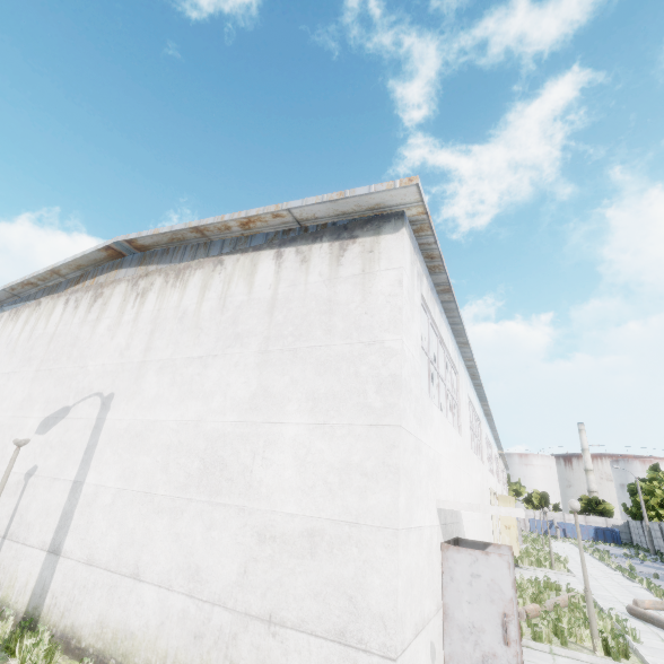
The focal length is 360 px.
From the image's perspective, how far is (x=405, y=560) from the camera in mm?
4935

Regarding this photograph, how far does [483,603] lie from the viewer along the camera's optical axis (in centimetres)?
645

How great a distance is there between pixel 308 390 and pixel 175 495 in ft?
10.2

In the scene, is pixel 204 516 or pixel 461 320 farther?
pixel 461 320

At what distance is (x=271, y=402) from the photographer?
6.40 m

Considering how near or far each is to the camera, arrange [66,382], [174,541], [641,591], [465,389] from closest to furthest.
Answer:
1. [174,541]
2. [66,382]
3. [465,389]
4. [641,591]

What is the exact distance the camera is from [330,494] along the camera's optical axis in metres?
5.31

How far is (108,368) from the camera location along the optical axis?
889cm

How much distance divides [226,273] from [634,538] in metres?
77.8

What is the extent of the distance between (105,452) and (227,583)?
4.19 m

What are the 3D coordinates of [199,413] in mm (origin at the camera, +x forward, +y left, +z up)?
(7022, 2587, -1581)

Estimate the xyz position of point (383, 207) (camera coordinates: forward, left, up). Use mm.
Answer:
(6915, -984, 2406)

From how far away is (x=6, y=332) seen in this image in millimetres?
12302

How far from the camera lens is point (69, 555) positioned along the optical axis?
6.98m

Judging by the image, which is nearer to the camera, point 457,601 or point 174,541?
point 174,541

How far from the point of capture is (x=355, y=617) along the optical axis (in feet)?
15.0

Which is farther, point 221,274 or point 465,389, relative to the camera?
point 465,389

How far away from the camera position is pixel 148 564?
20.2 feet

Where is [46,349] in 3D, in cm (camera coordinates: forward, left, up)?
(1061, 847, -50)

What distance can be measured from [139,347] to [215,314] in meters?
2.32

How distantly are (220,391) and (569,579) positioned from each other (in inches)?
907

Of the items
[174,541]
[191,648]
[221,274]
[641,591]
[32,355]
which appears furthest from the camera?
[641,591]

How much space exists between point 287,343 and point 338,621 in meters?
4.18
